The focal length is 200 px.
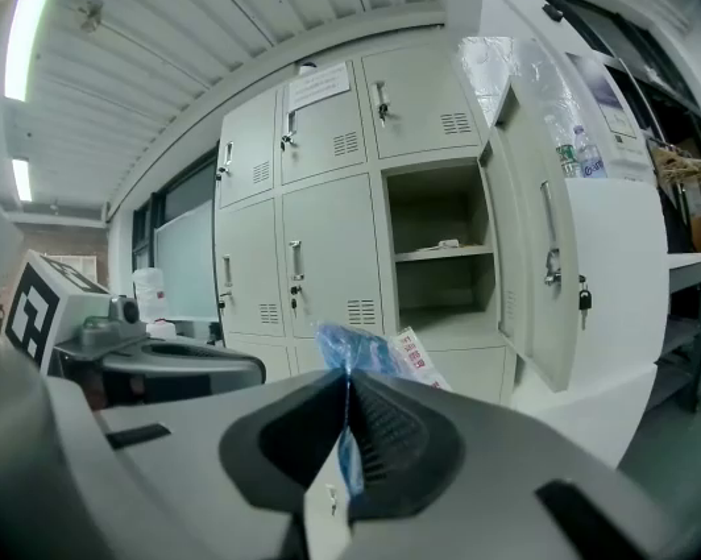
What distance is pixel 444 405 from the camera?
0.06m

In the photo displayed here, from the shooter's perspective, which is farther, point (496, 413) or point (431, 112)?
point (431, 112)

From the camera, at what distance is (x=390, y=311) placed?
46.9 centimetres

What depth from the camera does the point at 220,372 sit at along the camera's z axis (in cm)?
10.4

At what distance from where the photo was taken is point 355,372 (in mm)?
108

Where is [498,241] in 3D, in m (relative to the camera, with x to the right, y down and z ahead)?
(0.333, -0.083, 0.383)

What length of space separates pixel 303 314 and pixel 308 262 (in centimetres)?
14.4

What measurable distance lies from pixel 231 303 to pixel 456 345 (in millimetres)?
702

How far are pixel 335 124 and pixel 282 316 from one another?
1.917ft

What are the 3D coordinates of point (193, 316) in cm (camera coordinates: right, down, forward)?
(-192.8, 46.9, 205.1)

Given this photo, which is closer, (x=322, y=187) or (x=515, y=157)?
(x=515, y=157)

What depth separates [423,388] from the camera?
0.09 metres

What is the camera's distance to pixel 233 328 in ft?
2.10

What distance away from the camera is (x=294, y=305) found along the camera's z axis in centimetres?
51.7

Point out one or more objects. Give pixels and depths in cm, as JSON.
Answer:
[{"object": "packet", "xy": [373, 349], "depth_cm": 12.6}]

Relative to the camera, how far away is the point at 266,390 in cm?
7.7

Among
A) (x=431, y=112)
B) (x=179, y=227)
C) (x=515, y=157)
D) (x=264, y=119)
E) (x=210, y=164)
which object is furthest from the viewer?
(x=179, y=227)

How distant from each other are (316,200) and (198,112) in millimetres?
2103
